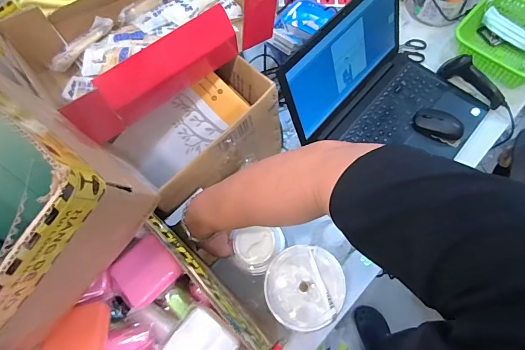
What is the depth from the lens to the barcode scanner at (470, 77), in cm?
85.2
